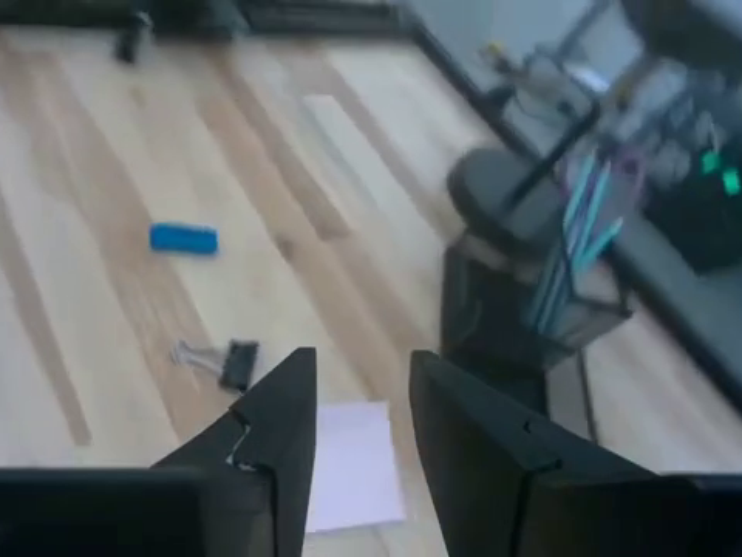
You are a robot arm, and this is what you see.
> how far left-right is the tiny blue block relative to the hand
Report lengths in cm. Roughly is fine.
Should be 11 cm left.
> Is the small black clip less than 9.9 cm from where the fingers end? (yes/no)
no
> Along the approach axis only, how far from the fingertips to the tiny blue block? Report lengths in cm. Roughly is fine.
About 27 cm.
